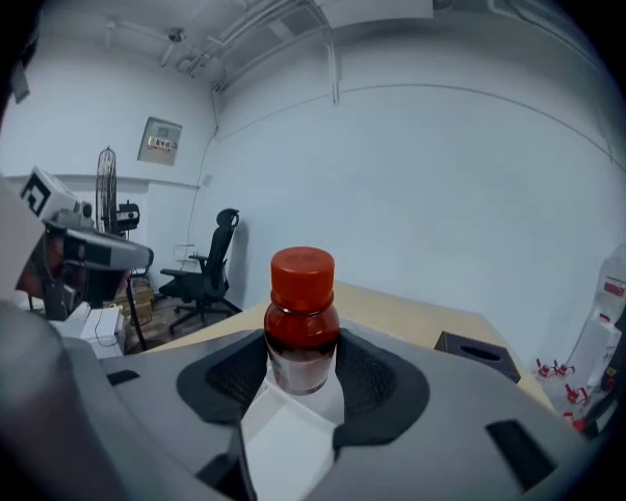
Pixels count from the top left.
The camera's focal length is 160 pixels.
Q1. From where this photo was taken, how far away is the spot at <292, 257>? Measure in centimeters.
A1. 7.8cm

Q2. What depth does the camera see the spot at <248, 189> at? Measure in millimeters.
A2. 1367mm

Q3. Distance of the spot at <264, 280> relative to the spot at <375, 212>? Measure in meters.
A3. 1.045m

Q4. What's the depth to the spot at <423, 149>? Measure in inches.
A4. 27.5in

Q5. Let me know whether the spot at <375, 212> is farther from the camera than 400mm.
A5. yes

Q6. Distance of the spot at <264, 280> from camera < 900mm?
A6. no

